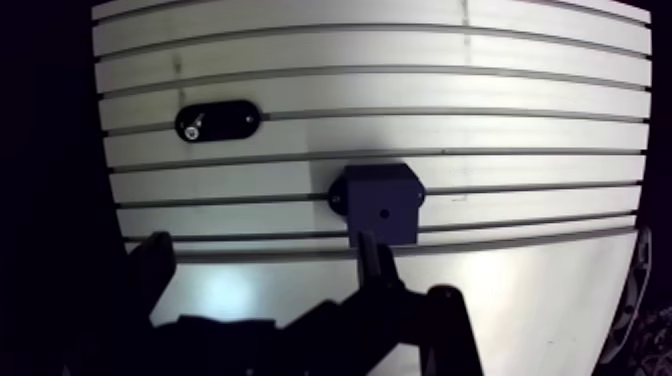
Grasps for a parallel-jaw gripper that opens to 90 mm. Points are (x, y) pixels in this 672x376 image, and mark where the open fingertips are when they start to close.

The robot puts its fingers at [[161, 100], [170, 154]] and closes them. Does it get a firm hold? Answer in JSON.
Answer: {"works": false, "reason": "misses"}

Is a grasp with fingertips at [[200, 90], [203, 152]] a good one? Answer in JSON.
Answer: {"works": true}

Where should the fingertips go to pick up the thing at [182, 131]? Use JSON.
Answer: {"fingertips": [[215, 93], [220, 149]]}

